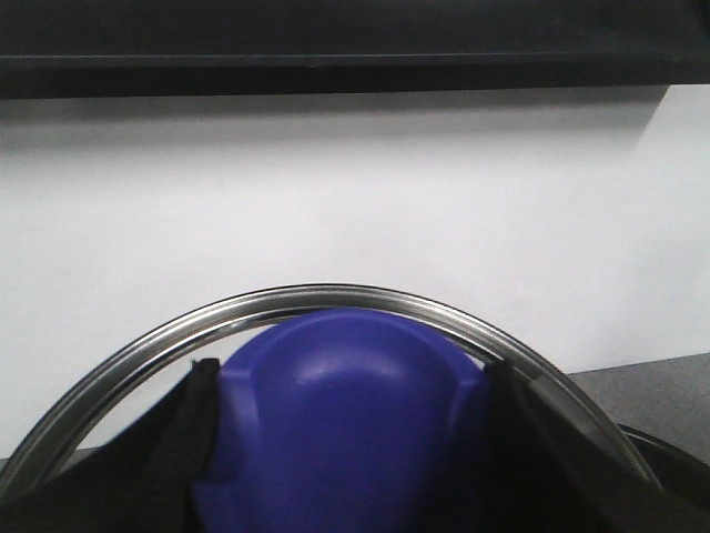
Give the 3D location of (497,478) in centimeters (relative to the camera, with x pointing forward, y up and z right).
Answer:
(10.0, -4.2, 2.6)

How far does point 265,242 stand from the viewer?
425 millimetres

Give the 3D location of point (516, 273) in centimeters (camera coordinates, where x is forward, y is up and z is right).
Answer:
(48.9, -2.6, 14.4)

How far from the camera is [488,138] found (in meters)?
0.433

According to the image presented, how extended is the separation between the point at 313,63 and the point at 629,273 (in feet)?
1.219

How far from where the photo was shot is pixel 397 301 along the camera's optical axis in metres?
0.181

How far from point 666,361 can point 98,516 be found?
0.637 metres

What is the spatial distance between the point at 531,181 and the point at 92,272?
13.82 inches

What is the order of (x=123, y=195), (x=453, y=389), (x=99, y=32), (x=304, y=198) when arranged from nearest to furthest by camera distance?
(x=453, y=389) → (x=99, y=32) → (x=123, y=195) → (x=304, y=198)

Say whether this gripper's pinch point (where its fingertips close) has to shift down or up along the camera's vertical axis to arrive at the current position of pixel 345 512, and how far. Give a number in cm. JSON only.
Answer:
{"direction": "down", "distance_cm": 1.8}

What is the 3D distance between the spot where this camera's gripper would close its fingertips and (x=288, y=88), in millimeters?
241

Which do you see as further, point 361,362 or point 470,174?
point 470,174

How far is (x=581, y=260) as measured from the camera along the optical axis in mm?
498

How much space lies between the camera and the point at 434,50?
1.092 feet

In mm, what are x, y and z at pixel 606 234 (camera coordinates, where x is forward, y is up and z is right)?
(492, 9, 224)

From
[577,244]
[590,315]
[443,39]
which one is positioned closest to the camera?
[443,39]

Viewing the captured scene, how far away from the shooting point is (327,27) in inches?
12.66

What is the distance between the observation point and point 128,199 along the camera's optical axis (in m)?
0.388

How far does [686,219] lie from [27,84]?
0.523 meters

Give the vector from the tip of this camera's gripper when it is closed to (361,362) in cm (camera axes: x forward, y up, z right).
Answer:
(0.0, 0.8, 0.2)

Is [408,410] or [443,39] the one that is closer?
[408,410]

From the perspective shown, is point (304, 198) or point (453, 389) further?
point (304, 198)

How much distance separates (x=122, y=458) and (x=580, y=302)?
503mm

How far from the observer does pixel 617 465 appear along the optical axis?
7.8 cm

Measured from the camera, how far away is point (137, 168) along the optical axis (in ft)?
1.248

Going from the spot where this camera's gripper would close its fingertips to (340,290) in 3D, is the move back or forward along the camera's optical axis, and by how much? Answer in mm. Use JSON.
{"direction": "forward", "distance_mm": 66}

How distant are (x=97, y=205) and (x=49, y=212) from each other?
3.1cm
